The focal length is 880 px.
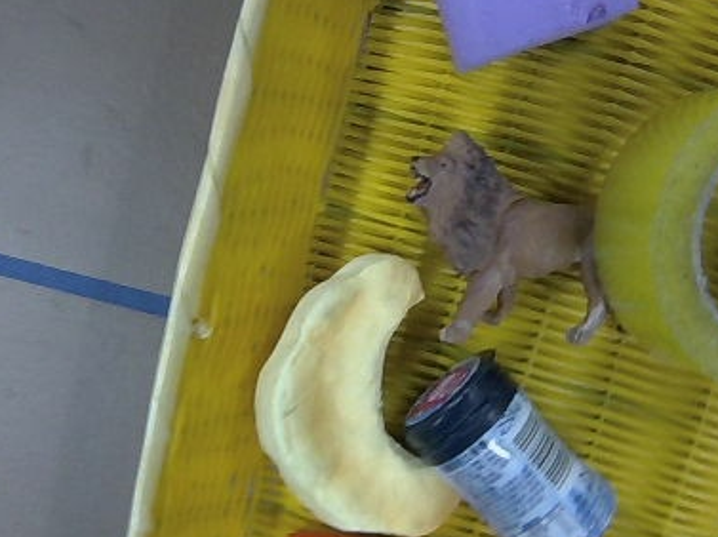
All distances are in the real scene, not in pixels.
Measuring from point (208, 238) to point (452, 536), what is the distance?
17.1 cm

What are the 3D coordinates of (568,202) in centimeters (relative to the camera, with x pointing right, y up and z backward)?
(8.6, 2.7, -36.4)

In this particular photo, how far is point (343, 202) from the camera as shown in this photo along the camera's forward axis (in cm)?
37.1

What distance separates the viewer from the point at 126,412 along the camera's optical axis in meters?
0.407

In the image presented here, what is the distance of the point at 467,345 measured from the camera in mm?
376

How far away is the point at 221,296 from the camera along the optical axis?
332mm

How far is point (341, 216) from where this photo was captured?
0.372 meters

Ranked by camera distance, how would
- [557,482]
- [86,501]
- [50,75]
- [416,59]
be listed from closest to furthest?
[557,482], [416,59], [50,75], [86,501]

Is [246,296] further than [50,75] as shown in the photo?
No

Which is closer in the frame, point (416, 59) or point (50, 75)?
point (416, 59)

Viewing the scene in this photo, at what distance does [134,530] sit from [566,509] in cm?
16.2

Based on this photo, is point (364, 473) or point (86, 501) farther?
point (86, 501)

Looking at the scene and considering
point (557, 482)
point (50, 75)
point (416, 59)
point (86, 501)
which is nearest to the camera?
point (557, 482)

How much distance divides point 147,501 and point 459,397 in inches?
4.87

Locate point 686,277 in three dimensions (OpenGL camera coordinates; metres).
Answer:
(0.108, -0.003, -0.293)

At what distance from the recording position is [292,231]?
1.176 feet

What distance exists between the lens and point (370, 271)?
345mm

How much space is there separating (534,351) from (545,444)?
0.160 feet

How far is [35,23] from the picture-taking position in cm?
38.5

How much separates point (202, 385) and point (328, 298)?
0.059 meters

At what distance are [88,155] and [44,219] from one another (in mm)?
37

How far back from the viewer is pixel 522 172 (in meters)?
0.364

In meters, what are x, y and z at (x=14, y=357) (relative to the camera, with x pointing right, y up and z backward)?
(-0.160, -0.041, -0.410)
